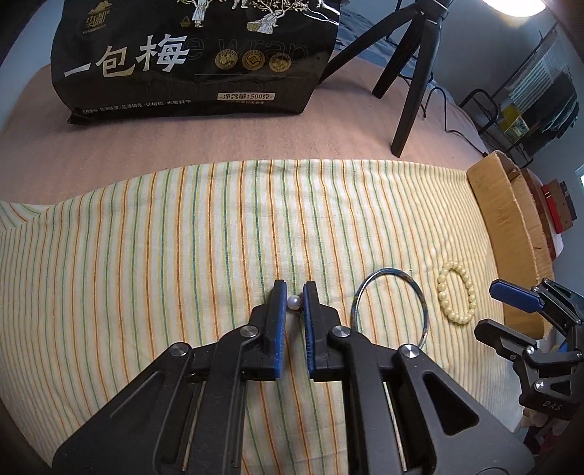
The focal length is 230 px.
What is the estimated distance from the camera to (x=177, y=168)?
0.13 metres

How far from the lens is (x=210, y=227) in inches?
4.86

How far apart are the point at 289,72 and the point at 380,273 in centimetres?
16.2

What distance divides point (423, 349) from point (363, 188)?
13.5 cm

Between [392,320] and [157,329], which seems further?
[392,320]

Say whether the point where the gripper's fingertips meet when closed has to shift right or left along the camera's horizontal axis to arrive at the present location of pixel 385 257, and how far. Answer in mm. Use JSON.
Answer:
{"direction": "right", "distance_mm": 67}

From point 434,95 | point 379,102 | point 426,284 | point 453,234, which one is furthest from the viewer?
point 434,95

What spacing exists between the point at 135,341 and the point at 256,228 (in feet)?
0.32

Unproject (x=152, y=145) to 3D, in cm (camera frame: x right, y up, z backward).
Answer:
(-10.3, 6.3, -13.4)

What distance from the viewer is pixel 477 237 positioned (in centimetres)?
20.0

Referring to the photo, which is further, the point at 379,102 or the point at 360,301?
the point at 379,102

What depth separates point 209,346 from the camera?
7.1cm

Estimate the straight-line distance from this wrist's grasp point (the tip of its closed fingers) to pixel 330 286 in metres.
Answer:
0.02

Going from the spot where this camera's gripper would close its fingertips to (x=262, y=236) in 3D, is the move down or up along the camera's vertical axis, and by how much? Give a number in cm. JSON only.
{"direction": "up", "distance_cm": 3.1}

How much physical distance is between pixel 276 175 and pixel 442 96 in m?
0.62

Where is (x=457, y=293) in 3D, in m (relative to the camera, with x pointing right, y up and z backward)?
(0.152, -0.058, -0.160)

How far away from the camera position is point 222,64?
12.3 cm

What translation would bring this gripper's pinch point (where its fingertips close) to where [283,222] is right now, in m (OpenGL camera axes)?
(-0.005, 0.040, -0.007)

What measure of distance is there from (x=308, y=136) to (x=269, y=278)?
0.407ft

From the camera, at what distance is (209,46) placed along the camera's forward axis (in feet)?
0.36

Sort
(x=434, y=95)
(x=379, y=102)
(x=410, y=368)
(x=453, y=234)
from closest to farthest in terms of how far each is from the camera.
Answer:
(x=410, y=368), (x=453, y=234), (x=379, y=102), (x=434, y=95)

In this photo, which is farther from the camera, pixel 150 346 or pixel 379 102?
pixel 379 102

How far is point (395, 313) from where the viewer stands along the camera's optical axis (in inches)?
5.33

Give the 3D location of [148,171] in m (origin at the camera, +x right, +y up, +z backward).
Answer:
(-0.097, 0.039, -0.126)

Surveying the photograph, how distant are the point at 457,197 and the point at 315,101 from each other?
0.649ft

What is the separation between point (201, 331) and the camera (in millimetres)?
101

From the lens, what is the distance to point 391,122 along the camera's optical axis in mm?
241
